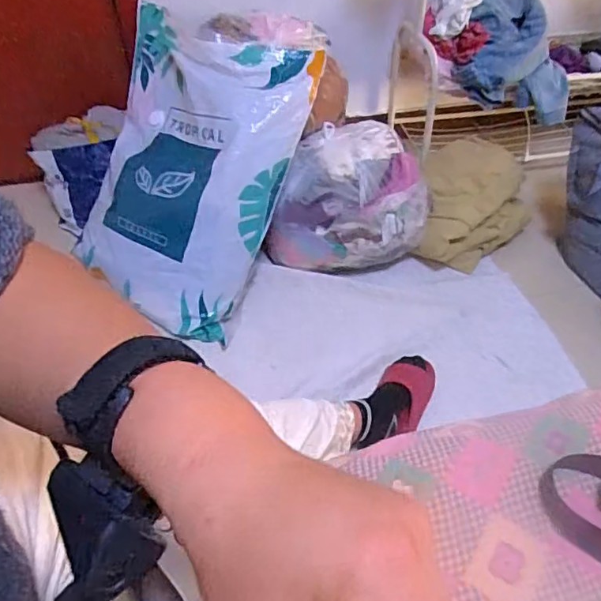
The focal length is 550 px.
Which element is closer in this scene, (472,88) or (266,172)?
(266,172)

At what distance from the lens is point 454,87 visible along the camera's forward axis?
1355 mm

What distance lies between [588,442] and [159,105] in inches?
44.48

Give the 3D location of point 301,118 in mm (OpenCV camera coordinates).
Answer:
(3, -381, 1116)

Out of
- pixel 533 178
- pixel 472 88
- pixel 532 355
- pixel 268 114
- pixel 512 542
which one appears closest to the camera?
pixel 512 542

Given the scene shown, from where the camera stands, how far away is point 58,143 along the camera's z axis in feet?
4.481

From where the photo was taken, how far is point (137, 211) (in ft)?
3.953

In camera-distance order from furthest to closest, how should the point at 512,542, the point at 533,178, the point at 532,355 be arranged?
the point at 533,178 > the point at 532,355 > the point at 512,542

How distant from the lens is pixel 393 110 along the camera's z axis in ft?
5.392

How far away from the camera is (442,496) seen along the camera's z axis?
0.480m

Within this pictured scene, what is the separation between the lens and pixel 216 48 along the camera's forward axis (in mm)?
1109

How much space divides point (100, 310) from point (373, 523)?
0.606ft

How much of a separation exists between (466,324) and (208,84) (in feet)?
2.553

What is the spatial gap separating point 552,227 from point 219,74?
3.981 ft

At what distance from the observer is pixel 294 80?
1.089 m

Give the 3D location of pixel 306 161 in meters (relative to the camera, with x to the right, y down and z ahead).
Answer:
(0.014, -0.310, 1.198)

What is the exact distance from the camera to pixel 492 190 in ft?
4.278

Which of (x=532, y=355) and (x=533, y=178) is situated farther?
(x=533, y=178)

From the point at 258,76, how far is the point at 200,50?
0.443 ft

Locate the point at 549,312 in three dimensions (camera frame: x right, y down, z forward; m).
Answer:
(0.644, 0.028, 1.380)

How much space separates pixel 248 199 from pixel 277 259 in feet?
0.756

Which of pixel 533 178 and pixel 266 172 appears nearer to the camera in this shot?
pixel 266 172

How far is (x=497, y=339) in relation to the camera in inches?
48.25
